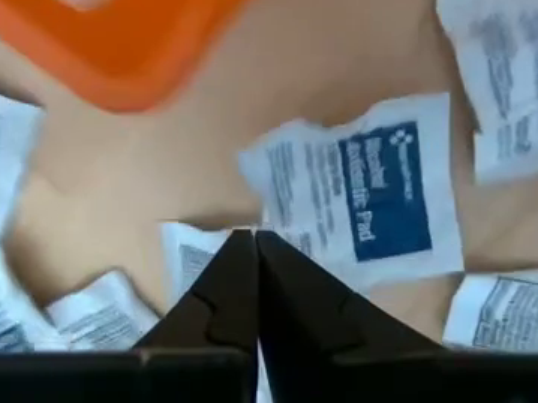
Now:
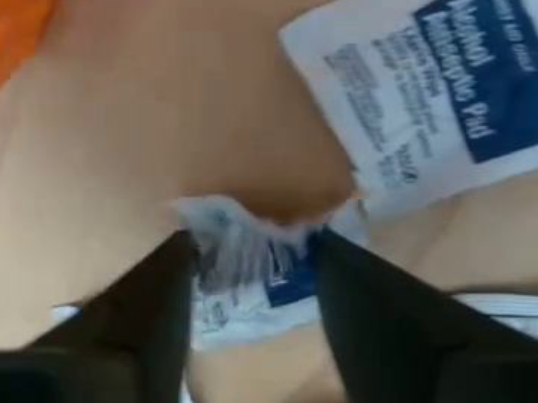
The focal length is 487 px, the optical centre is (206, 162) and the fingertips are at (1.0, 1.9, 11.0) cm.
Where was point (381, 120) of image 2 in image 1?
[510, 89]
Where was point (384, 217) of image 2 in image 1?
[491, 182]
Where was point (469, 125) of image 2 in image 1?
out of view
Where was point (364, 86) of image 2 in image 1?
[504, 55]
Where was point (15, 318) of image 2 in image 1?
[118, 229]
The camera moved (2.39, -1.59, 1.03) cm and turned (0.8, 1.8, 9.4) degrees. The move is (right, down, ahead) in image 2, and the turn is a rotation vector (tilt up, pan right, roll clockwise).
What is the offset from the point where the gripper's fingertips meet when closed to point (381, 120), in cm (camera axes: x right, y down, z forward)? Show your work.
Match in image 1: (510, 89)
Lens distortion: small
Without the rotation = (510, 89) rotated by (-0.8, -1.8, -9.4) degrees = (473, 51)
Parallax in x = 473 - 381 = 92 px
Pixels from centre = 473 - 206 = 267 px
Depth = (focal length * move right - pixels from centre * move ahead) / parallax = (487 * 2.39 - 267 * 1.03) / 92 = (1163.93 - 275.01) / 92 = 888.92 / 92 = 9.7 cm
Right of the camera = (x - centre x) * depth / focal length = (381 - 206) * 9.7 / 487 = 3.5 cm
Down from the camera = (y - centre y) * depth / focal length = (120 - 162) * 9.7 / 487 = -0.8 cm
From the fingertips = (right, down, depth) - fingertips = (3.5, -0.8, 9.7) - (1.0, 1.9, 11.0) = (2.5, -2.7, -1.3) cm
If I closed now, would that point be between the fingertips? no
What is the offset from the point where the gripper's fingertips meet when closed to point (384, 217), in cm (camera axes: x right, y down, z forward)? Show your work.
Match in image 1: (491, 182)
Lens distortion: small
Without the rotation = (491, 182) rotated by (-0.8, -1.8, -9.4) degrees = (471, 144)
Parallax in x = 471 - 384 = 87 px
Pixels from centre = 471 - 206 = 265 px
Depth = (focal length * move right - pixels from centre * move ahead) / parallax = (487 * 2.39 - 265 * 1.03) / 87 = (1163.93 - 272.95) / 87 = 890.98 / 87 = 10.2 cm
Right of the camera = (x - centre x) * depth / focal length = (384 - 206) * 10.2 / 487 = 3.7 cm
Down from the camera = (y - centre y) * depth / focal length = (217 - 162) * 10.2 / 487 = 1.2 cm
From the fingertips = (right, down, depth) - fingertips = (3.7, 1.2, 10.2) - (1.0, 1.9, 11.0) = (2.7, -0.7, -0.8) cm
If I closed now, would that point be between the fingertips? maybe
